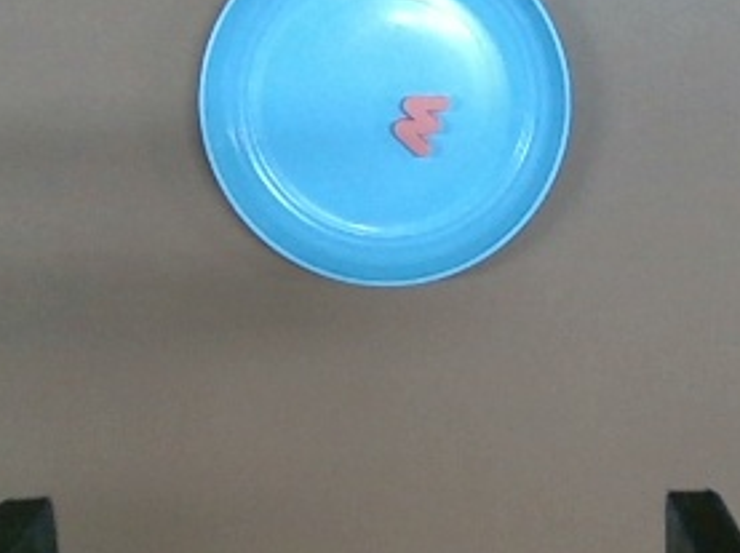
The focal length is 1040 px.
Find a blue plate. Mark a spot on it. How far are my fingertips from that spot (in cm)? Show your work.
Where the fingertips would meet: at (365, 509), depth ≈ 16.4 cm
Blue plate: at (383, 68), depth ≈ 56.4 cm
Forward = object depth - fingertip depth = 56.4 - 16.4 = 40.0 cm
Right of the fingertips ≈ -1.6 cm
Down from the fingertips ≈ -9.5 cm
Distance = sqrt(forward^2 + right^2 + down^2) = sqrt(40.0^2 + (-1.6)^2 + (-9.5)^2) = 41.1 cm
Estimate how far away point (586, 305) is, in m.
0.59
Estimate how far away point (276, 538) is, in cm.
60.8
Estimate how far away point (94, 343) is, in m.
0.59
